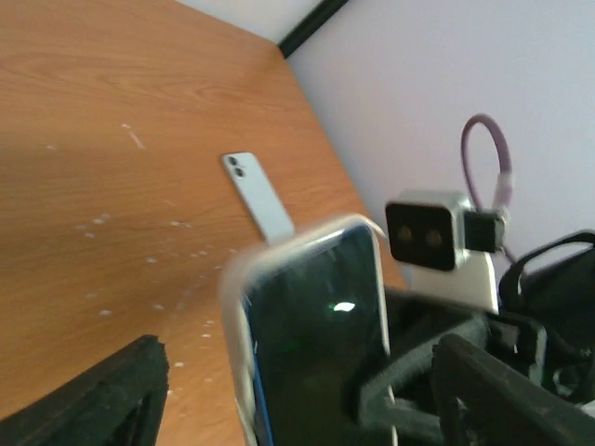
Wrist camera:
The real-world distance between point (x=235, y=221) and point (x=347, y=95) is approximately 49.7 cm.
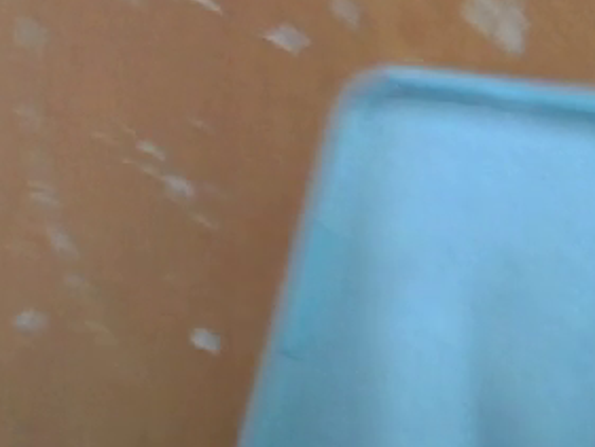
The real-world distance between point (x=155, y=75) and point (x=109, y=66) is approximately 1.8 cm.
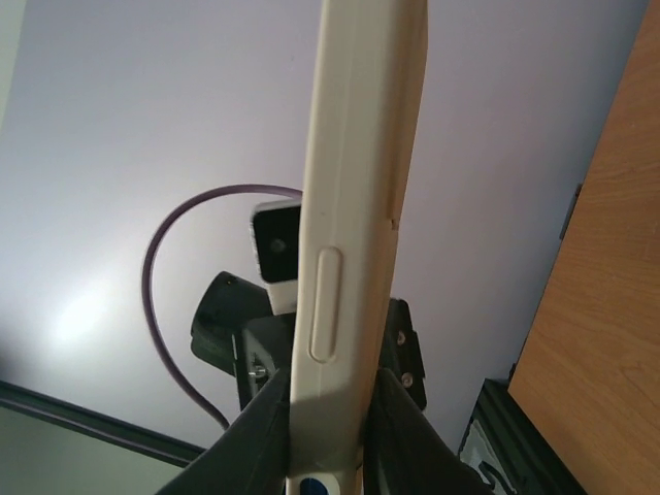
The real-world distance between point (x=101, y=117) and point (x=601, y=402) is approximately 79.6 cm.
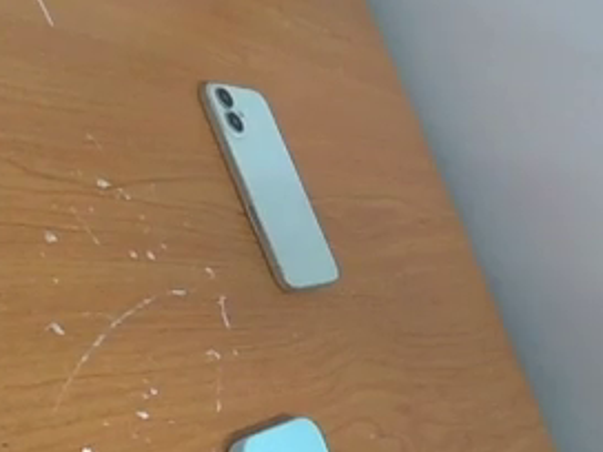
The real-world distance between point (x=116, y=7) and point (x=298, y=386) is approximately 25.1 cm.
